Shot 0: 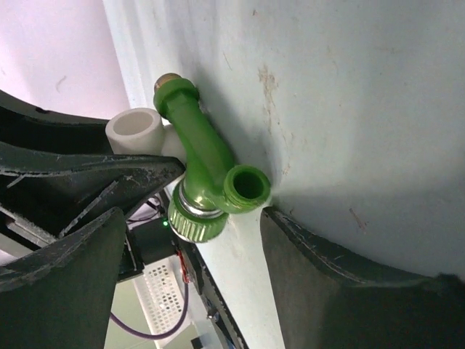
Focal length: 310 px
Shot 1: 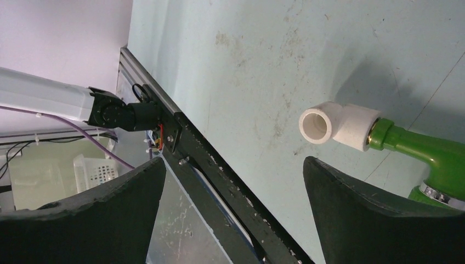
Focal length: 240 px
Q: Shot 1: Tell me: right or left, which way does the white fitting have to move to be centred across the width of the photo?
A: Left.
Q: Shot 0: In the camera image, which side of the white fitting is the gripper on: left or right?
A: Right.
